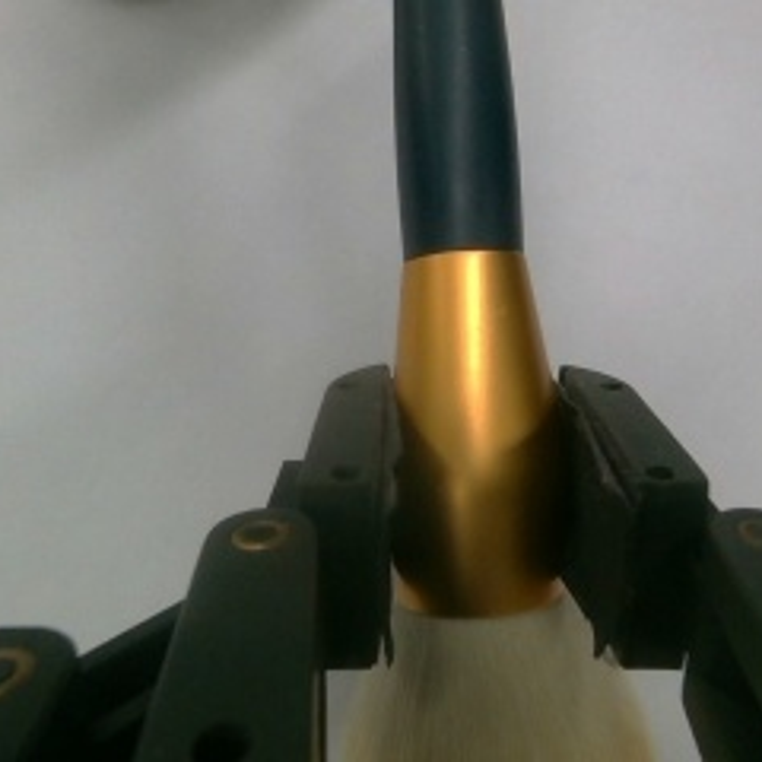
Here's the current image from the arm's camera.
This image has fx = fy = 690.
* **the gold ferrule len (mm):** 42
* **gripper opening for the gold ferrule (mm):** 18
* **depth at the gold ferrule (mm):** 79
